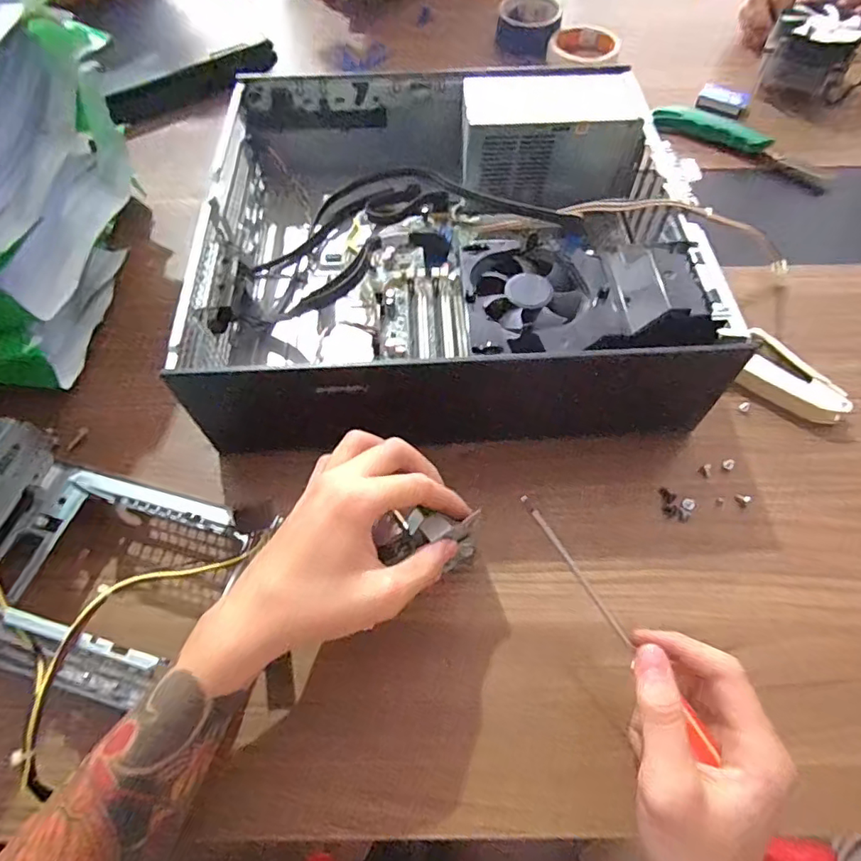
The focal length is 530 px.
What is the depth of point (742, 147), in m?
0.588
